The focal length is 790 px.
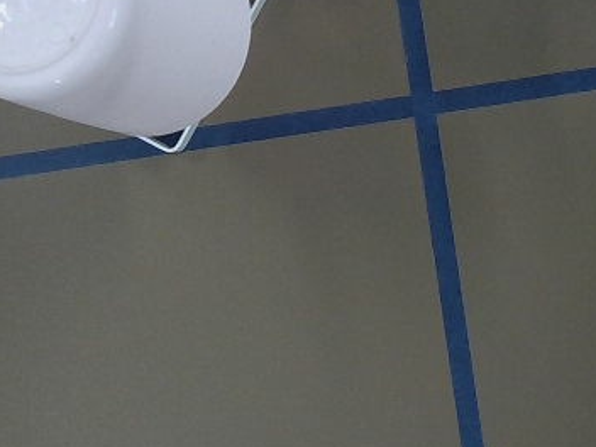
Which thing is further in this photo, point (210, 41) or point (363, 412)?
point (363, 412)

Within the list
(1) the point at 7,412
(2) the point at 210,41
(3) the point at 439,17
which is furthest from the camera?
(1) the point at 7,412

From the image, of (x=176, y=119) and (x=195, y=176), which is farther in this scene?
(x=195, y=176)

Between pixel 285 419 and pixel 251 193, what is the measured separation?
102 mm

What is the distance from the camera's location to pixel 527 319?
1.150ft

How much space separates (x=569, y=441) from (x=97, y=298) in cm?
22.1

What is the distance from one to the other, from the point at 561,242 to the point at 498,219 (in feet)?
0.10

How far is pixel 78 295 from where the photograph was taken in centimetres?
35.9

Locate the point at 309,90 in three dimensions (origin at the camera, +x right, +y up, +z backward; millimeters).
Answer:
(5, 59, -346)

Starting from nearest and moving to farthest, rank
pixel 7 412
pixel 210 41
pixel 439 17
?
pixel 210 41 < pixel 439 17 < pixel 7 412

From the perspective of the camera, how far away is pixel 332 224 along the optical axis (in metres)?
0.35

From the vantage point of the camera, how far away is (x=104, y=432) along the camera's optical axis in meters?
0.36

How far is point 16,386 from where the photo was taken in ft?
1.20

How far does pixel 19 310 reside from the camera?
1.183 ft

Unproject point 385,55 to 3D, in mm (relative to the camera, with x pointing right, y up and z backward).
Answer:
(38, 74, -343)

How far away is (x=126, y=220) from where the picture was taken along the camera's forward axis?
355 mm

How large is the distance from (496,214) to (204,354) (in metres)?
0.14

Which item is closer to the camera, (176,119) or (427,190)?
(176,119)

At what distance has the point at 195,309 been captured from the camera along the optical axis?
35.7 cm

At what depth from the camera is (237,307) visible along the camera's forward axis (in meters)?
0.36

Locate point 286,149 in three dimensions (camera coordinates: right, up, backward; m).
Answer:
(-0.005, 0.033, -0.349)

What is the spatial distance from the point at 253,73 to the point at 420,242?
0.347 ft
